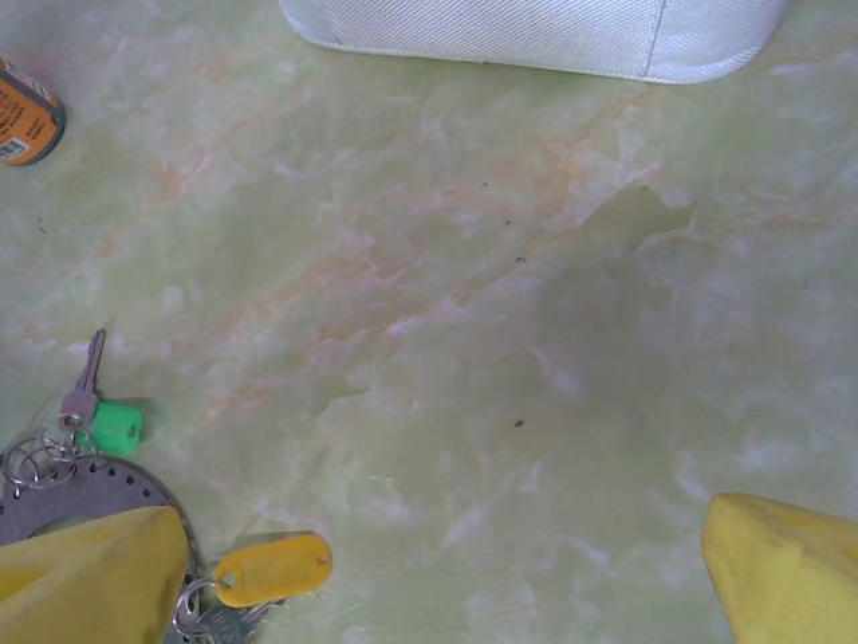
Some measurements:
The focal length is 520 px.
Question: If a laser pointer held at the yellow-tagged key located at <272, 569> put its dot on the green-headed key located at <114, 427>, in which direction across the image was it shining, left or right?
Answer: left

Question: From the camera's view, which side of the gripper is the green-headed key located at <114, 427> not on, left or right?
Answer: right

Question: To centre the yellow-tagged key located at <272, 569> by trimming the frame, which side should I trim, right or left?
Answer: right

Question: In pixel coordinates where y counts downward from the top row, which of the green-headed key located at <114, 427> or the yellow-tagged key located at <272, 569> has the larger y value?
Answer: the yellow-tagged key

